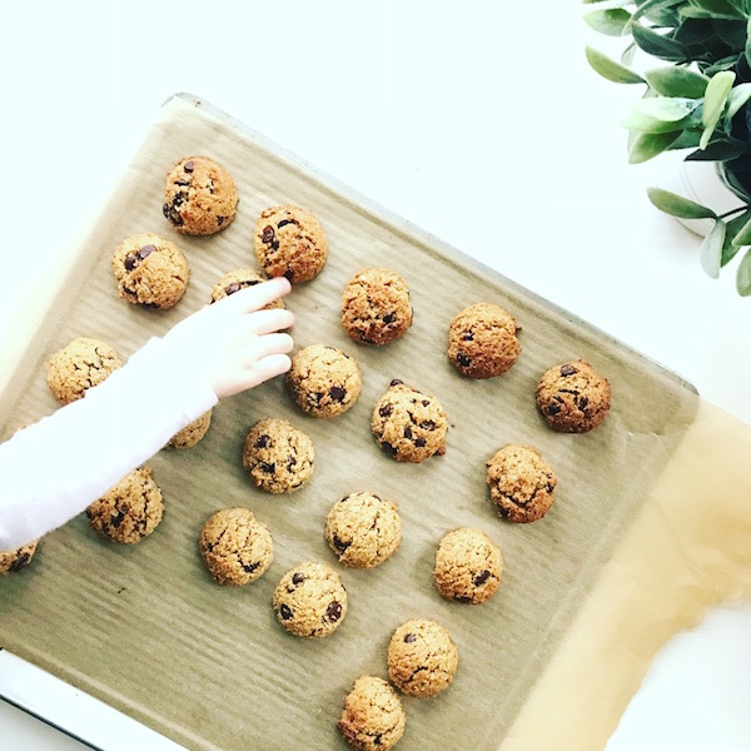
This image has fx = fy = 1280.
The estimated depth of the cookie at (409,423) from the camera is 818 millimeters.
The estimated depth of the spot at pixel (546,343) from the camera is 842 millimeters.
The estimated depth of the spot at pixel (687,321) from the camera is 848 millimeters.
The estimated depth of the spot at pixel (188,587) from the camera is 827 millimeters.
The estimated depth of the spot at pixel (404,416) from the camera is 818 millimeters.
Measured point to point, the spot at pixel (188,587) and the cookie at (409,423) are 178 millimeters apart.
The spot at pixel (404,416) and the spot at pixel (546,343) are 107 millimeters apart.
